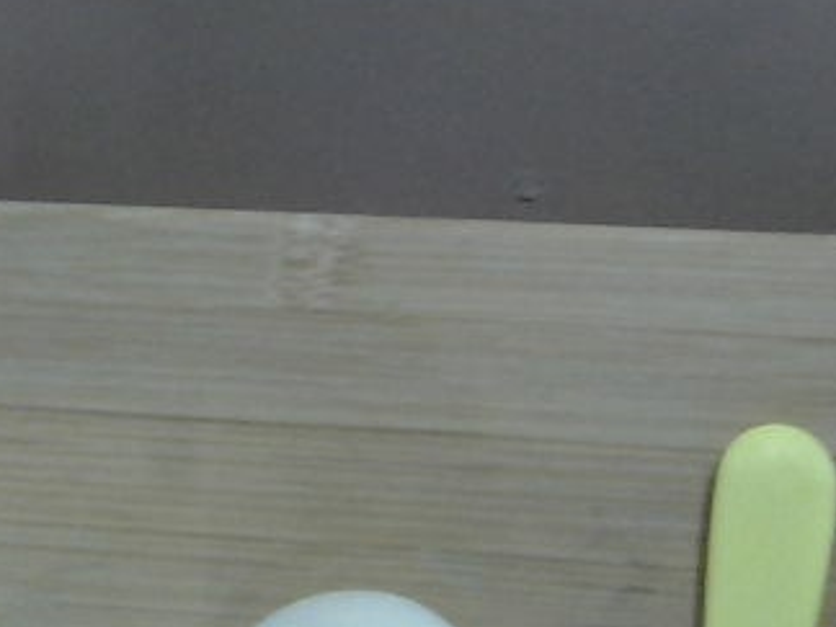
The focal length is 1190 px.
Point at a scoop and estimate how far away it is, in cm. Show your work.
Pixel: (775, 481)
Endpoints: (705, 605), (815, 615)
Size in pixels = sqrt((815 - 705)^2 + (615 - 605)^2) = 110 px
Actual size ≈ 2.0 cm
Depth = focal length * actual size / size in pixels = 1190 * 2.0 / 110 = 21.6 cm
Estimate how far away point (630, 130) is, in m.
0.25
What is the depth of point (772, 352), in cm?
23.1
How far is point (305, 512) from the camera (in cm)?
23.5
